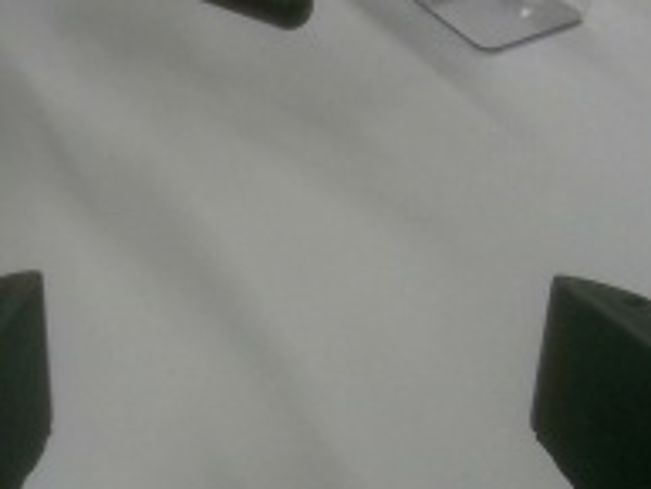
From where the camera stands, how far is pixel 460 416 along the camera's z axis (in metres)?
0.206

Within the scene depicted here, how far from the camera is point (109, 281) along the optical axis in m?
0.224

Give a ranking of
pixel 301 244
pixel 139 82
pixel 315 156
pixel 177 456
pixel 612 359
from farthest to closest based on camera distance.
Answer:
pixel 139 82, pixel 315 156, pixel 301 244, pixel 177 456, pixel 612 359

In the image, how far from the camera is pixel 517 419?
20.7 cm

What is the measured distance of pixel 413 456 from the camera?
0.645 ft

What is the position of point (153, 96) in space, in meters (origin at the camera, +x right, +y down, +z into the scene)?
(-0.069, -0.059, 0.287)

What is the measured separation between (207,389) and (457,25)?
8.17 inches

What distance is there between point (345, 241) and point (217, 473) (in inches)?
3.55

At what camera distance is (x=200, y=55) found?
0.307 meters

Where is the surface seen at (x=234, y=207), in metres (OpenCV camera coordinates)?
(-0.032, -0.013, 0.250)

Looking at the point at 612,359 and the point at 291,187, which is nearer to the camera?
the point at 612,359

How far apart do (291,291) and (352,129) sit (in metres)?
0.082

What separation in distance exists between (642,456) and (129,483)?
0.135 m

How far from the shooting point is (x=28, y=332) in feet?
0.283

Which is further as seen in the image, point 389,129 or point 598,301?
point 389,129

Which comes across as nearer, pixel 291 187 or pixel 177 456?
pixel 177 456

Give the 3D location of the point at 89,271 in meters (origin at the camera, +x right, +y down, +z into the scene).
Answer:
(-0.075, 0.009, 0.226)

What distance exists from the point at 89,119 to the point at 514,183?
15.9cm

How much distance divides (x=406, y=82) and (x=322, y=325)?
0.126 m

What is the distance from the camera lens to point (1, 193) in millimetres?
245

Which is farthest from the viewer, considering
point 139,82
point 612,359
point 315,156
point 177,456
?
point 139,82

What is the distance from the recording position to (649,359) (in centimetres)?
8.4

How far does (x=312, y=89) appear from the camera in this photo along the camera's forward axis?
11.68 inches
